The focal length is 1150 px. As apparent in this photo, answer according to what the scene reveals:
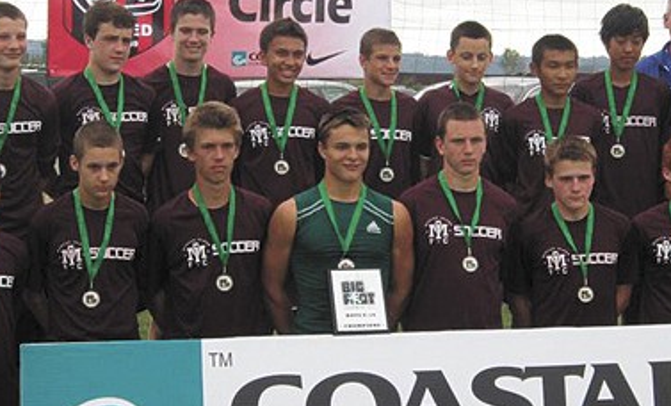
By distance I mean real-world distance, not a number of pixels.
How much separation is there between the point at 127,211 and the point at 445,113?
1.59 meters

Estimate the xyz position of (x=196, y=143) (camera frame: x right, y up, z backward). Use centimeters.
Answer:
(-63, 27, -518)

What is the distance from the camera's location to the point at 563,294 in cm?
564

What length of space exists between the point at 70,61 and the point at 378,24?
1983mm

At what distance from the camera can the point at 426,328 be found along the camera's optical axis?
5.45 metres

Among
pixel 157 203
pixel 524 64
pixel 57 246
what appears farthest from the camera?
pixel 524 64

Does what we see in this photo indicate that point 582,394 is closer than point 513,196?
Yes

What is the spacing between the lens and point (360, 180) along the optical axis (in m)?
5.39

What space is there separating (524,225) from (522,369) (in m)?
0.89

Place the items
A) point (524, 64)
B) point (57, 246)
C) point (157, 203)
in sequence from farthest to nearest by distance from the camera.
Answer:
point (524, 64), point (157, 203), point (57, 246)

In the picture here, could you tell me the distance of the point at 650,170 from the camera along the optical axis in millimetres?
6280

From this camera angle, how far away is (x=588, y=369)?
16.8 ft

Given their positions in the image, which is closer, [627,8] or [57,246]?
[57,246]

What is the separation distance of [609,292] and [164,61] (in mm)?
3150

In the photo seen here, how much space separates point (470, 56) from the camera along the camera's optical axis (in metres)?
6.24

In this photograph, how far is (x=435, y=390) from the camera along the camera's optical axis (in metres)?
4.95

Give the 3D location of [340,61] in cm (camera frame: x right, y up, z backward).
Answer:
(3, 91, -742)

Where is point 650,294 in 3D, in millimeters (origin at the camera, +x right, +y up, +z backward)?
(1578, -460, -5869)

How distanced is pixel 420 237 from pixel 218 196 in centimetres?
97

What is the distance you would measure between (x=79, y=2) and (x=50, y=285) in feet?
8.14

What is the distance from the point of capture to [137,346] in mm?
4739

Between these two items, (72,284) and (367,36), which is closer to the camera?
(72,284)

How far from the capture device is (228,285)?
17.2ft
